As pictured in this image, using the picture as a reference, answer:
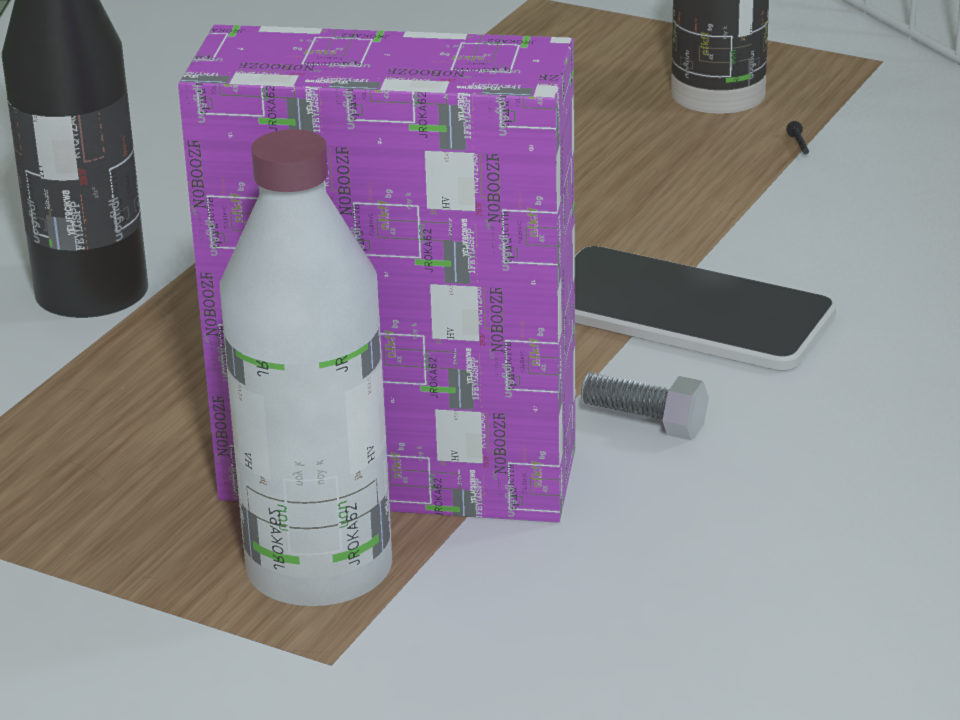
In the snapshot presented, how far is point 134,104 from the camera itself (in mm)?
1487

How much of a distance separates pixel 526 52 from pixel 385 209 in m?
0.089

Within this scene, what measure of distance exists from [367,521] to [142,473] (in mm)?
150

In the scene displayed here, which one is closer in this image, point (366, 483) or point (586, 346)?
point (366, 483)

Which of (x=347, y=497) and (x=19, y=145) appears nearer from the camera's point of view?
(x=347, y=497)

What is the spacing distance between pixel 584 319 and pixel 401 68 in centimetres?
26.2

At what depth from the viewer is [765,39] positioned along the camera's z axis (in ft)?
4.752

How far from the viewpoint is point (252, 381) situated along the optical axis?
998 millimetres

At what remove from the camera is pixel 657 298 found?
1.252 meters

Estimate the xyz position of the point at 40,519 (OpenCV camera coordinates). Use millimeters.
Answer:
(-200, 73, 1110)

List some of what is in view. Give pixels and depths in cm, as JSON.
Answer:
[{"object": "phone", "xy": [698, 308], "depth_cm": 124.2}, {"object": "bolt", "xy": [796, 133], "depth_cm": 141.5}]

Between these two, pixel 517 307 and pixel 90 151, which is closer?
pixel 517 307

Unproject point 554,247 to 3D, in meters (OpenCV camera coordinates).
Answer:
(0.031, -0.047, 1.024)

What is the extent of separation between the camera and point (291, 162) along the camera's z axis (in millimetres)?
958

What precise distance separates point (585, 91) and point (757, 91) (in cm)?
10.5

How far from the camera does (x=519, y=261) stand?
1030 millimetres

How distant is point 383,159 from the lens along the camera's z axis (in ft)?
3.327

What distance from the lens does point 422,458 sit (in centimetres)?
109.0
